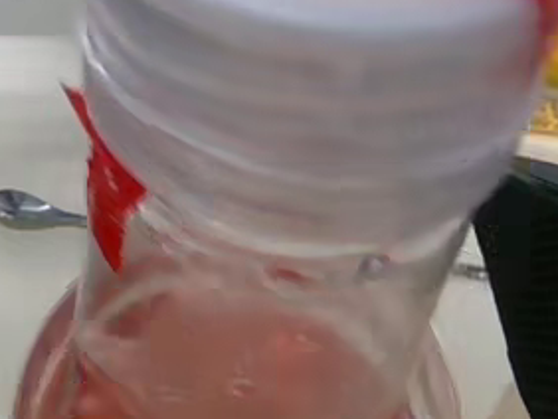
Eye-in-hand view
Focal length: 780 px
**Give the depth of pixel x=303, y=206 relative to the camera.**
71 mm

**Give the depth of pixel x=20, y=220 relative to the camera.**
278 mm

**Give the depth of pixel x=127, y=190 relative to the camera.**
74 mm

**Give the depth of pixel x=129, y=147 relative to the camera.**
69 mm

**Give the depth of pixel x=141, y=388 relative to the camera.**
91 mm

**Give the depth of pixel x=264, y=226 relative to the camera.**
72 mm

